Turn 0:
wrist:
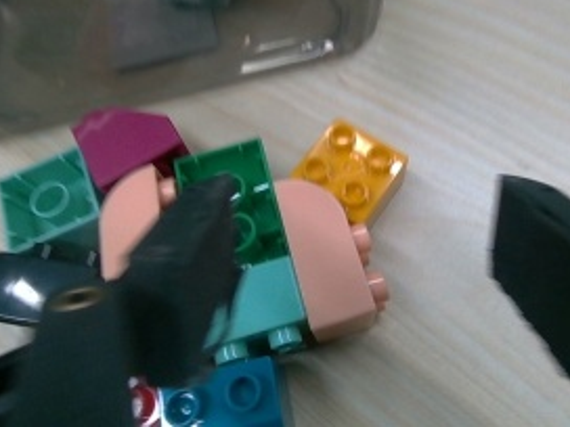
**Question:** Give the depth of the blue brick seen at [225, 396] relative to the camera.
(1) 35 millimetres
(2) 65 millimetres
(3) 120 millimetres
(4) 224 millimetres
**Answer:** 3

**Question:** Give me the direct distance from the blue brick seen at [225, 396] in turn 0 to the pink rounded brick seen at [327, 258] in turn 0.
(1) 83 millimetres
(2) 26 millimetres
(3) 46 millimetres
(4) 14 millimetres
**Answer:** 3

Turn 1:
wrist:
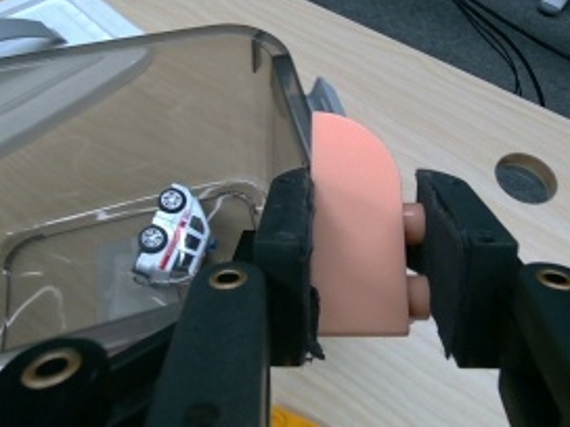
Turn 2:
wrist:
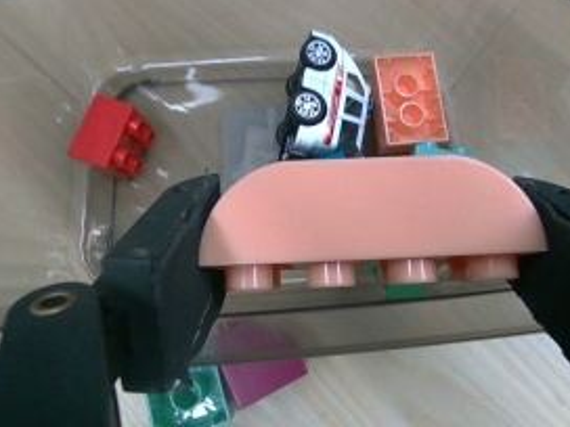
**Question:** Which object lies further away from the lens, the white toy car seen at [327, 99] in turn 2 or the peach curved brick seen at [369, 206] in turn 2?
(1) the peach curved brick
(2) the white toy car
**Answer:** 2

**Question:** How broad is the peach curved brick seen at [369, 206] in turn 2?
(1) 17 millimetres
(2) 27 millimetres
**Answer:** 1

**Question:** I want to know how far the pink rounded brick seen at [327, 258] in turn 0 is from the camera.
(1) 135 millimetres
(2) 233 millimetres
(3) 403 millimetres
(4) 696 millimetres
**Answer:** 1

